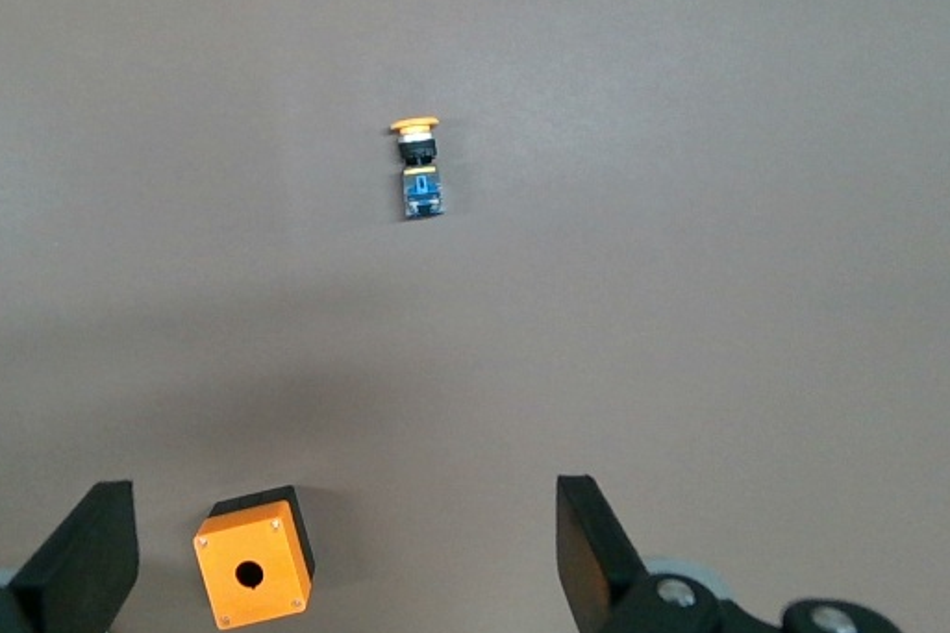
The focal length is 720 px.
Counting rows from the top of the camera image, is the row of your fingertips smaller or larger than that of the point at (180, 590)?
smaller
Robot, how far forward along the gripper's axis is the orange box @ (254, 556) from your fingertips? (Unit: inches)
14.2
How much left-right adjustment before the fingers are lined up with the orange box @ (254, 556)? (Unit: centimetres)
9.2 to the left
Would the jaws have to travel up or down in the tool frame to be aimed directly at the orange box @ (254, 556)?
down
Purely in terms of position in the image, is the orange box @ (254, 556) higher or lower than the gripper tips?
lower
